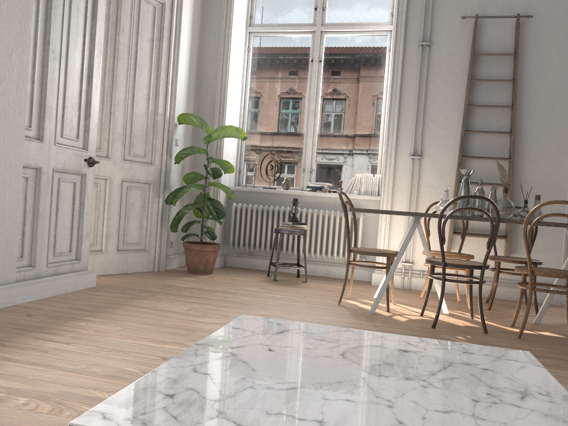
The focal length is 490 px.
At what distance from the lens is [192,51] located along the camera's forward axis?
5.41 m

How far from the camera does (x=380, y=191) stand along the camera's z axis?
17.8 feet

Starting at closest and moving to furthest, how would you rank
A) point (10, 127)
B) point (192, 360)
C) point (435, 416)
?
point (435, 416), point (192, 360), point (10, 127)

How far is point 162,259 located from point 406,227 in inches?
99.6

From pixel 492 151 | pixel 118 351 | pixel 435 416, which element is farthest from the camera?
pixel 492 151

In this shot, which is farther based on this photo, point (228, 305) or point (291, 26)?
point (291, 26)

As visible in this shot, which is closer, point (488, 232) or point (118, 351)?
point (118, 351)

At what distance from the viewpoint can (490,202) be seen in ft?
10.6

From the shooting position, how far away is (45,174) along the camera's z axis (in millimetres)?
3365

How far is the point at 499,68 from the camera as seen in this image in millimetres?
4886

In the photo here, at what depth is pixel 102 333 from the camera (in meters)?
2.63

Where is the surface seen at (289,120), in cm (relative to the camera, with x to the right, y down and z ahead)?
(7, -116, 590)

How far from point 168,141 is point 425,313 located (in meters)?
2.97

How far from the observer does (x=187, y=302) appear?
359 centimetres

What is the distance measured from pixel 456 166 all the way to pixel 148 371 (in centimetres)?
389

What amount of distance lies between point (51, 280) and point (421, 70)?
13.0ft

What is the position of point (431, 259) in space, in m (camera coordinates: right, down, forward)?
(1.08, 0.31, 3.61)

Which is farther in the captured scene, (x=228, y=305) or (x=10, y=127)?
(x=228, y=305)

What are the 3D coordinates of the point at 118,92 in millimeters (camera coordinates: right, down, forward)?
(-1512, -1136, 4493)

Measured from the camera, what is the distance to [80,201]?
3.78 metres

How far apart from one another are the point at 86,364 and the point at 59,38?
236 cm

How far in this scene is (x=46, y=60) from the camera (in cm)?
330

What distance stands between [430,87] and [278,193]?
2.00m
